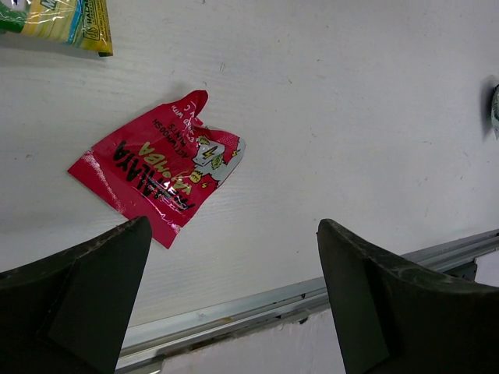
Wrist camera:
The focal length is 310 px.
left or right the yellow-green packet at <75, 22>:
left
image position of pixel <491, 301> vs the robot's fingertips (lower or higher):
lower
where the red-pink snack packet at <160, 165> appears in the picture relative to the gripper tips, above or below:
above
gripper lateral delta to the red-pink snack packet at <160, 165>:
left 0.054 meters
